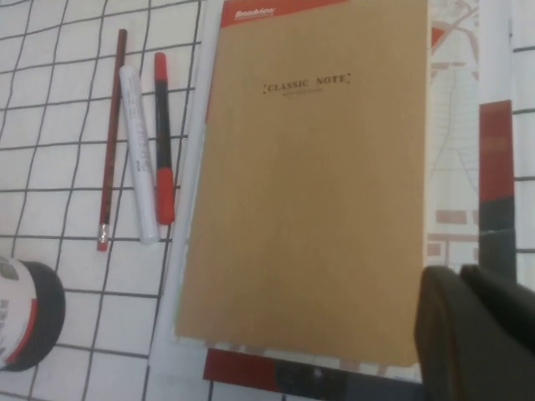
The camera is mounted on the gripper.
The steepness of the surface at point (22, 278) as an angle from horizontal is 90 degrees.
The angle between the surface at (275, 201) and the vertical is 89 degrees.
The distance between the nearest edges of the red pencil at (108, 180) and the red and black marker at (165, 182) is 1.4in.
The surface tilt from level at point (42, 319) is 83 degrees.
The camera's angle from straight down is 29 degrees.
